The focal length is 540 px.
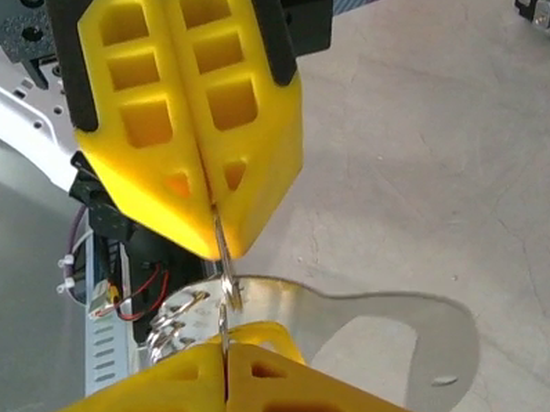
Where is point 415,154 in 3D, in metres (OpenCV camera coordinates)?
(0.129, -0.049, 0.517)

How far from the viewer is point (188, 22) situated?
4.71 inches

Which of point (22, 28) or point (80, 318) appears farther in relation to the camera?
point (80, 318)

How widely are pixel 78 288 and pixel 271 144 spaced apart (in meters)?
0.449

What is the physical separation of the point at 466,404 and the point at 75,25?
1.189 ft

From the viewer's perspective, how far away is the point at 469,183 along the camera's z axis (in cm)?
48.6

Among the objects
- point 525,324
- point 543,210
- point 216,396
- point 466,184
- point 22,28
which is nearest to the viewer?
point 216,396

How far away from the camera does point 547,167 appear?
47.7 centimetres

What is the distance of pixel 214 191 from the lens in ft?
0.362

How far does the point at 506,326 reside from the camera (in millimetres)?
408

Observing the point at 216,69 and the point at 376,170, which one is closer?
the point at 216,69

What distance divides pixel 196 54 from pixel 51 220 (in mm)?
514

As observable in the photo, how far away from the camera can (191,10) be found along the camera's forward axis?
0.119 m

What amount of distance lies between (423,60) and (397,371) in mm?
337

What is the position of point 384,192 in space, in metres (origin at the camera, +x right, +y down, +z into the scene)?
(0.097, -0.012, 0.499)

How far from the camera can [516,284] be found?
42.5cm

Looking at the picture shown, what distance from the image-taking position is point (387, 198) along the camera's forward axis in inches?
19.45

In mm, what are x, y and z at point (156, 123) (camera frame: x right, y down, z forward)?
(-25, -18, 114)

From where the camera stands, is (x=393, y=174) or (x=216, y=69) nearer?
(x=216, y=69)

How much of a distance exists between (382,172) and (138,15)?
1.365 feet

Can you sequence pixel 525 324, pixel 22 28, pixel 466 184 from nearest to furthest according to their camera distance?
pixel 22 28
pixel 525 324
pixel 466 184

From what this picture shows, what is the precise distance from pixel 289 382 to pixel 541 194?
0.442 metres

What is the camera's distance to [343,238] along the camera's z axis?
480 mm
